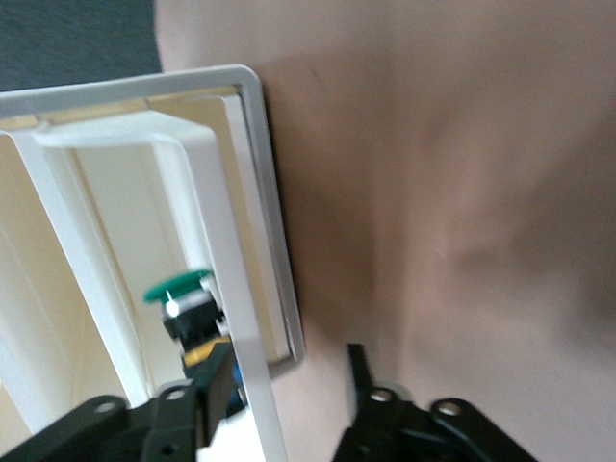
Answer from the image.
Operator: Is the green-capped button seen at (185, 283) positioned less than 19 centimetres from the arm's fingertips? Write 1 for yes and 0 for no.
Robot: 1
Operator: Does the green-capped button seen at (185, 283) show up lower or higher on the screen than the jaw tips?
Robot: higher
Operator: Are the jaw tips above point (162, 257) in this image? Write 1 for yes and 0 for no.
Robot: 0
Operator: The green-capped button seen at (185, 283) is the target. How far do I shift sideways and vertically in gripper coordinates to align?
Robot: left by 5.9 centimetres / up by 3.2 centimetres
